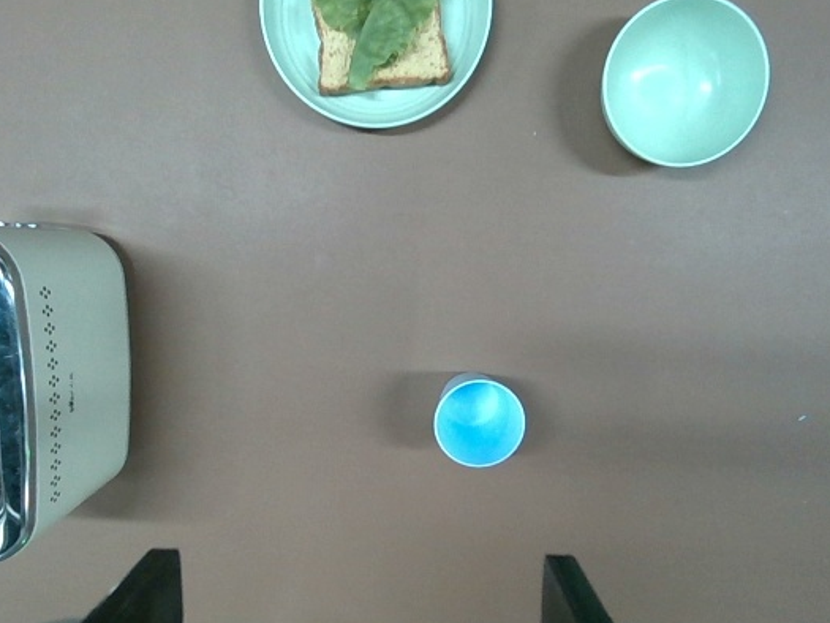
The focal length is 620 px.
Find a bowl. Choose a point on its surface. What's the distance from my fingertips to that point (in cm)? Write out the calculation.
Where the fingertips would meet: pixel (363, 588), depth ≈ 16.4 cm
Bowl: pixel (686, 68), depth ≈ 53.5 cm
Ahead = object depth - fingertip depth = 53.5 - 16.4 = 37.1 cm
Right of the fingertips ≈ 26.2 cm
Down from the fingertips ≈ -31.6 cm
Distance = sqrt(ahead^2 + right^2 + down^2) = sqrt(37.1^2 + 26.2^2 + (-31.6)^2) = 55.3 cm
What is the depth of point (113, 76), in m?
0.56
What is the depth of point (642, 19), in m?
0.50
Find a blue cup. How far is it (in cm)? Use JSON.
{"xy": [479, 424], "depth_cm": 58.9}
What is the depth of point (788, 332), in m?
0.59
